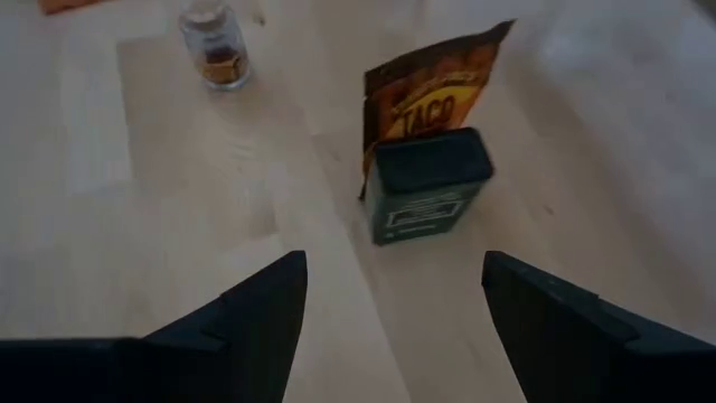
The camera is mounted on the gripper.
1. how far the small dark box at pixel (431, 185) from the brown taco pouch at pixel (431, 94)
0.045 m
2. Has the small dark box at pixel (431, 185) got more than 0.4 m of space between it and the camera?
no
3. Can you measure pixel (391, 377) to pixel (333, 252)?
0.084 m
